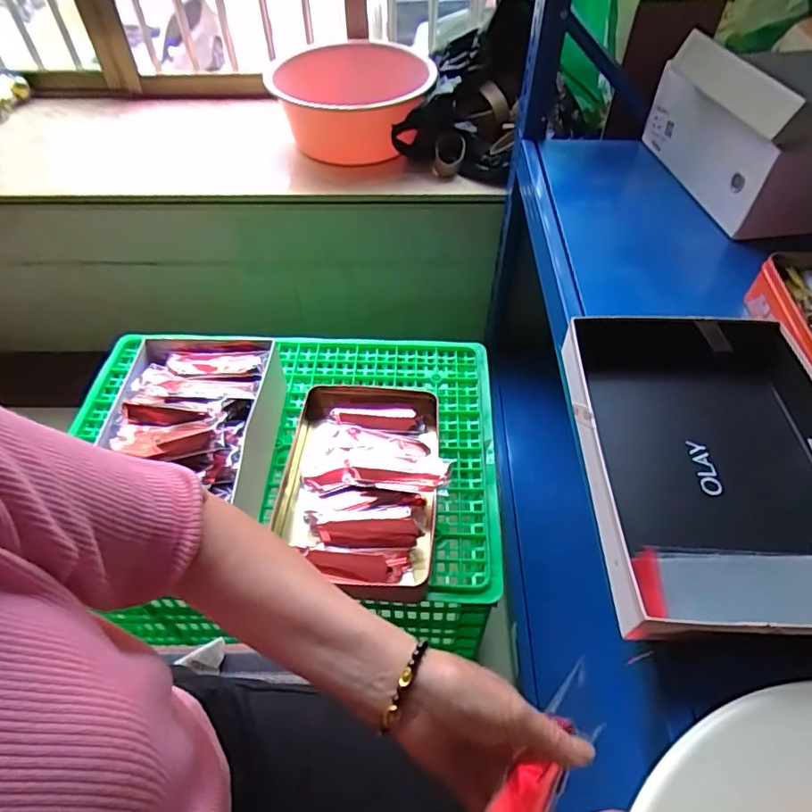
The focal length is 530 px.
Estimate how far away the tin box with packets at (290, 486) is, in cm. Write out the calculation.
Endpoints: (353, 386), (355, 598)
Physical size ≈ 29.6 cm
Size in pixels = √((355 - 353)² + (598 - 386)²) = 212 px
Depth = focal length · physical size / size in pixels = 530 · 29.6 / 212 = 74.0 cm
